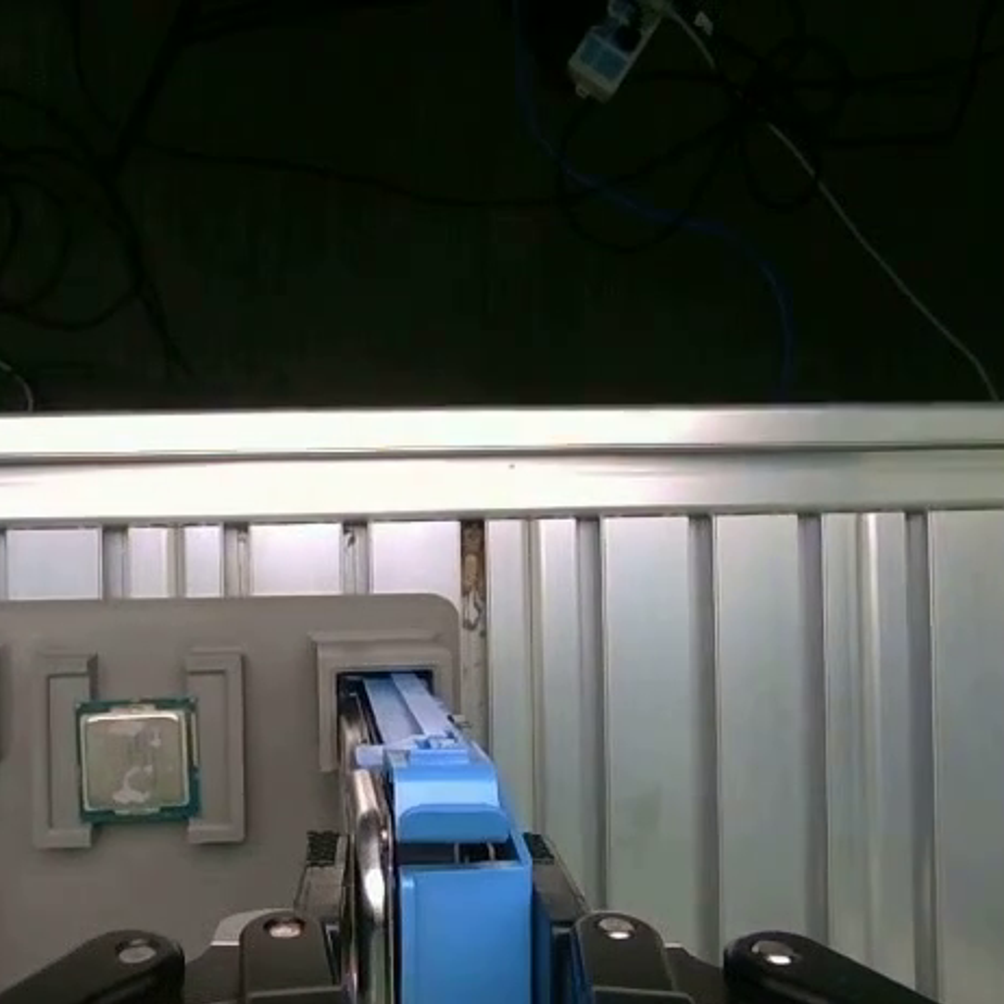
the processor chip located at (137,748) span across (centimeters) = 3.4
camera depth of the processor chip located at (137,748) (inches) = 10.4
